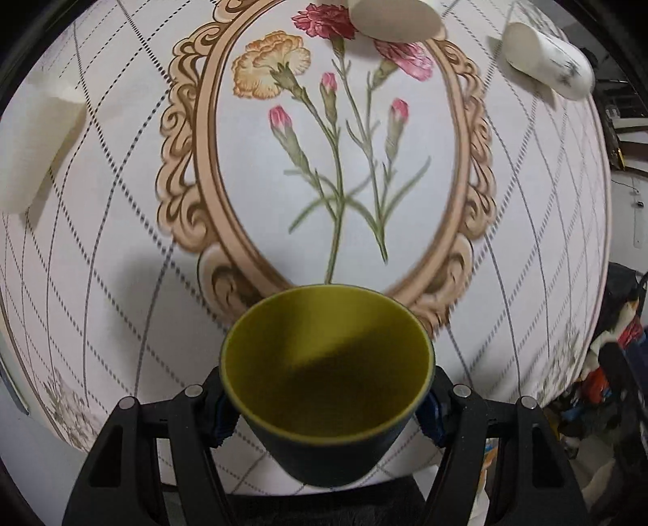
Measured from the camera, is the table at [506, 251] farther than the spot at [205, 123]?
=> yes
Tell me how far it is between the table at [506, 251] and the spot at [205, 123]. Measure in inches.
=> 8.0 inches
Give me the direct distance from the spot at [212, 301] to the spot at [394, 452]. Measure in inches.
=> 7.5 inches
